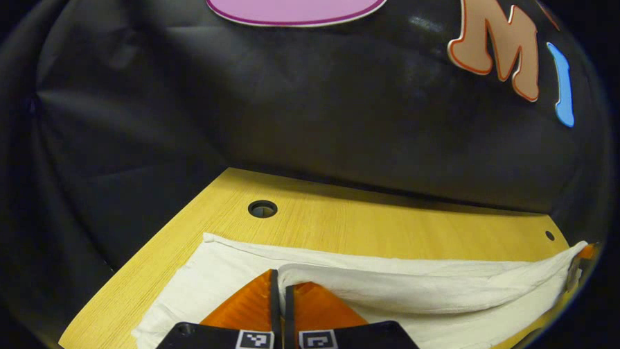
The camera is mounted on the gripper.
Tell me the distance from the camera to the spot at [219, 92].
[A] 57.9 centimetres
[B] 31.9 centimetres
B
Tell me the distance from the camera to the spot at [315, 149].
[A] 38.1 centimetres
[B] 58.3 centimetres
A
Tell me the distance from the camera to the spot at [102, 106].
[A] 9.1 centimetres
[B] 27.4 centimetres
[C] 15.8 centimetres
B
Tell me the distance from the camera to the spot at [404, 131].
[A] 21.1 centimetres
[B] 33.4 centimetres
B
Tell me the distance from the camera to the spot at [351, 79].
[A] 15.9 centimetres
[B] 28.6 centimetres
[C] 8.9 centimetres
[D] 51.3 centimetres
B
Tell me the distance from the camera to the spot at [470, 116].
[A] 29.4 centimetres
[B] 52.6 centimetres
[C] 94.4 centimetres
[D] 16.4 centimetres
A
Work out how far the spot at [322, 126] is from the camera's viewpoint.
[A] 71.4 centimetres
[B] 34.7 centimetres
B
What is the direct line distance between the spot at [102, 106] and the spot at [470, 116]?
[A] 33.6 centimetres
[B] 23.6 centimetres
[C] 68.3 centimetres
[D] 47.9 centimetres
C
